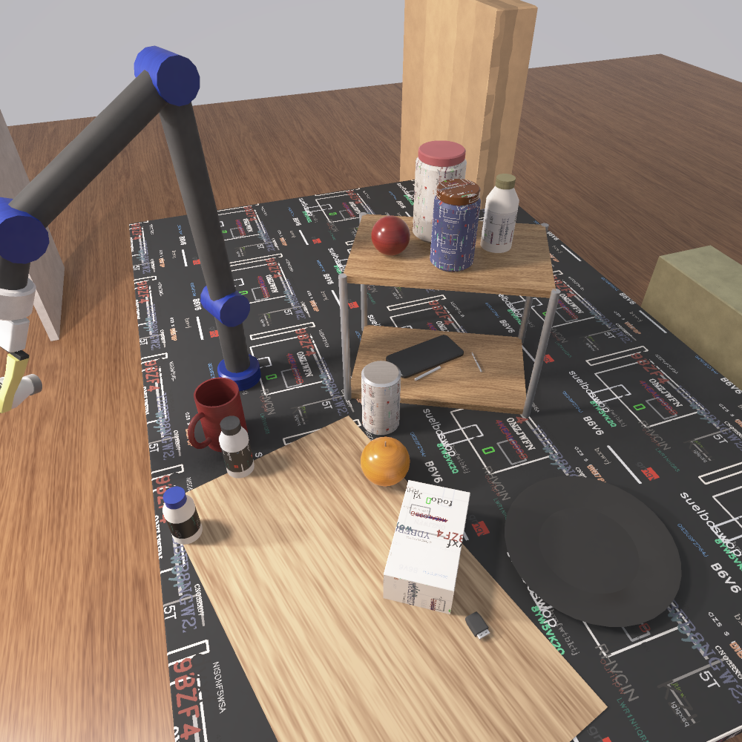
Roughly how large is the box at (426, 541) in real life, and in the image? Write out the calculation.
Real size ≈ 16.7 cm
Edges: (414, 604), (438, 486)
Apparent size = √((438 - 414)² + (604 - 486)²) = 120 px
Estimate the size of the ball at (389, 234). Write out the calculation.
Real size ≈ 6.1 cm
Edges: (376, 221), (404, 249)
Apparent size = √((404 - 376)² + (249 - 221)²) = 40 px
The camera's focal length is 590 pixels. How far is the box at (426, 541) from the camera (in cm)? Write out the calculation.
Depth = focal length × real size / apparent size = 590 × 16.7 / 120 = 82.1 cm
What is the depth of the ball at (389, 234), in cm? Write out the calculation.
Depth = focal length × real size / apparent size = 590 × 6.1 / 40 = 90.0 cm
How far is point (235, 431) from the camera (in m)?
0.90
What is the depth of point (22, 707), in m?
1.31
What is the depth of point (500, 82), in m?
1.46
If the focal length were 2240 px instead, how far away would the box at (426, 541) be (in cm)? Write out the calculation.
Depth = focal length × real size / apparent size = 2240 × 16.7 / 120 = 311.7 cm
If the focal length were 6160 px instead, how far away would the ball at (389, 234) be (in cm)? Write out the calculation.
Depth = focal length × real size / apparent size = 6160 × 6.1 / 40 = 939.4 cm
